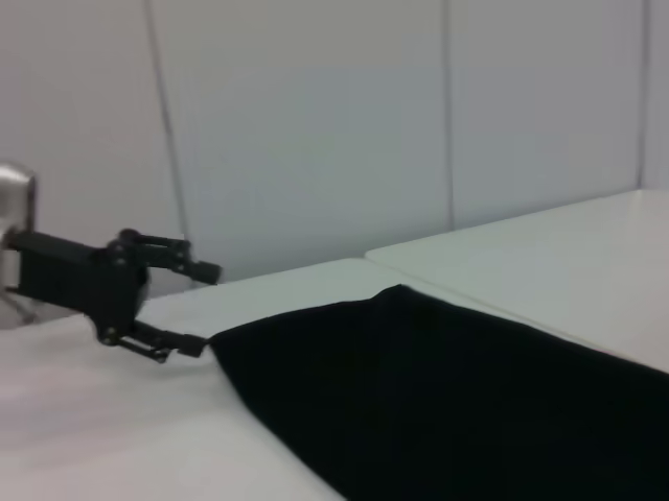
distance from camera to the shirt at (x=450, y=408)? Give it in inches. 17.3 inches
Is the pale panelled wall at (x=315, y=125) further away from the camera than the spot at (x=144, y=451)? yes
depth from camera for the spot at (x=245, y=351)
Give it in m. 0.551 meters
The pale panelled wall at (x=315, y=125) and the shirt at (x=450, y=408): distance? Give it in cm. 50.4 centimeters
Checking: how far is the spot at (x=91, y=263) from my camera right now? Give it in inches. 19.0 inches
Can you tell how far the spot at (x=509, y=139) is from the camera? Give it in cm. 97.7 centimeters
